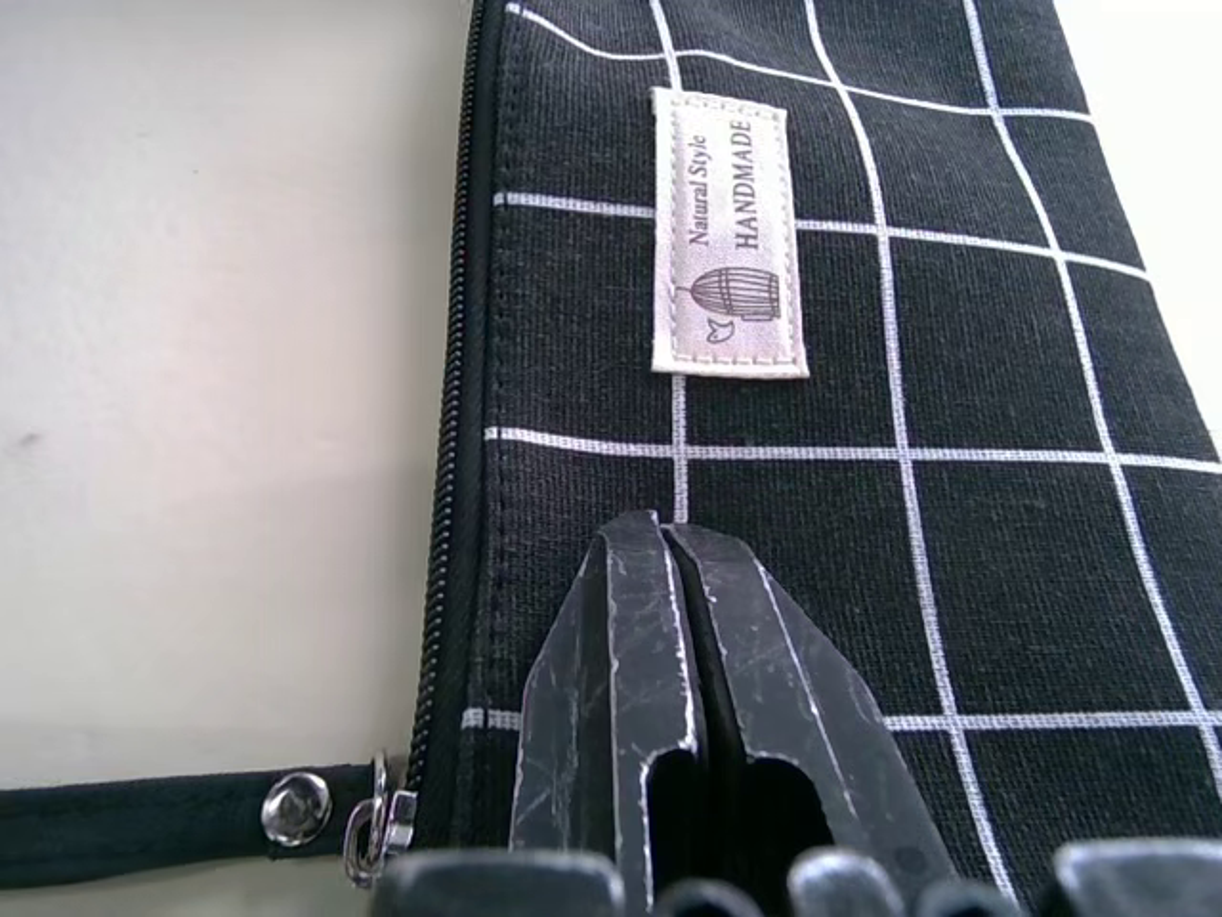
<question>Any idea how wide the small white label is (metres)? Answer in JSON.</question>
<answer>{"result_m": 0.024}</answer>
